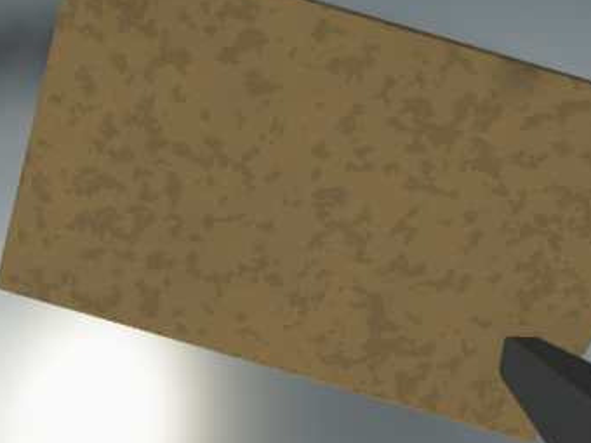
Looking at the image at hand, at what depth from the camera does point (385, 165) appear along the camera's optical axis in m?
0.126

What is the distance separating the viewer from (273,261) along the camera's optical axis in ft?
0.428

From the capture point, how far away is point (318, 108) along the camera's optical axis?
4.68 inches

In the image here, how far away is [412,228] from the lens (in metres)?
0.133

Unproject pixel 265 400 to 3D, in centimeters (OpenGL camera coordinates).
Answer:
(-1.2, -5.6, -19.9)

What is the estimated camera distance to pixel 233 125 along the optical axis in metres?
0.117

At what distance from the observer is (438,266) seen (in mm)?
137

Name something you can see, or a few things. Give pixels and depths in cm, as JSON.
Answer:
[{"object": "box", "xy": [329, 185], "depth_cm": 12.6}]

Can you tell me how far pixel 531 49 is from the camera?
0.168m

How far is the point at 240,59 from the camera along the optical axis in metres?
0.112
